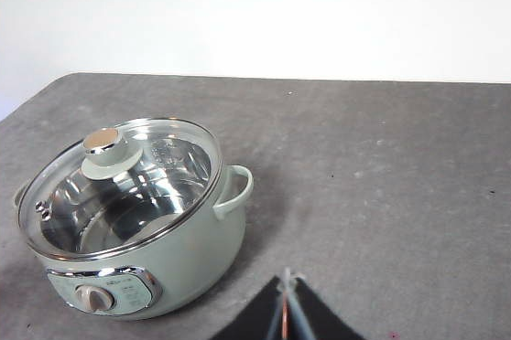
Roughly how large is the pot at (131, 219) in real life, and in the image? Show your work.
Real span ≈ 21.7 cm
Edges: (47, 275), (224, 165)
Span in pixels = √((224 − 47)² + (275 − 165)²) = 208 px
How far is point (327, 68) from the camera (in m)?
0.82
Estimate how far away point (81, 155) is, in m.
0.52
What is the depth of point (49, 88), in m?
0.99
